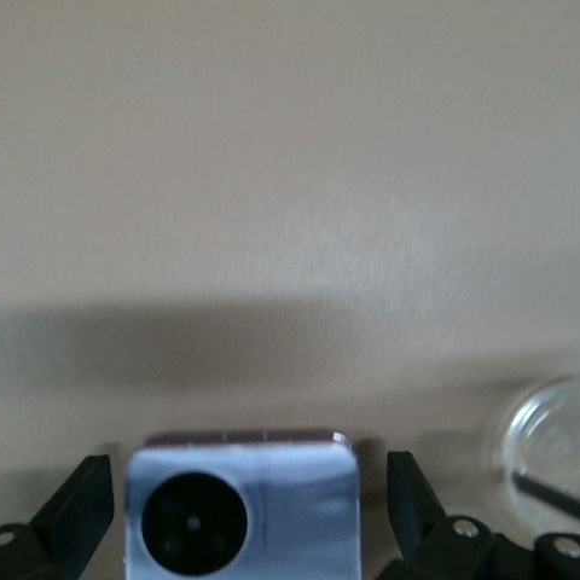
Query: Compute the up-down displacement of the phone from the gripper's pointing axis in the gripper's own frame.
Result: 0.5 cm down
